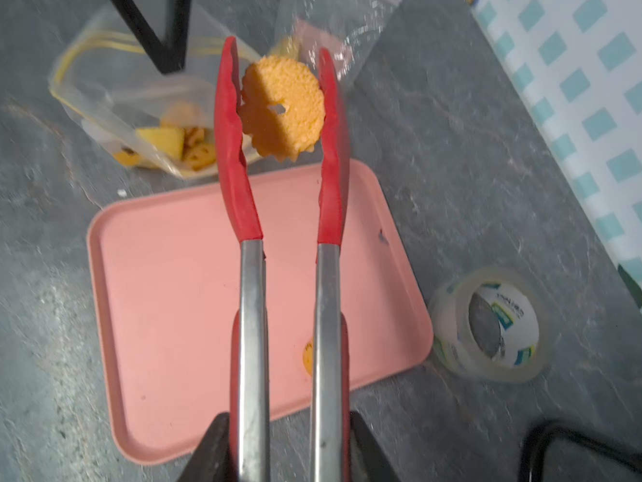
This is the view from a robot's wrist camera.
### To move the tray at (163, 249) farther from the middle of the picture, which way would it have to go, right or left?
left

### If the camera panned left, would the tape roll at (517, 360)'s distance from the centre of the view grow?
yes

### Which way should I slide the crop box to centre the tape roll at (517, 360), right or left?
right

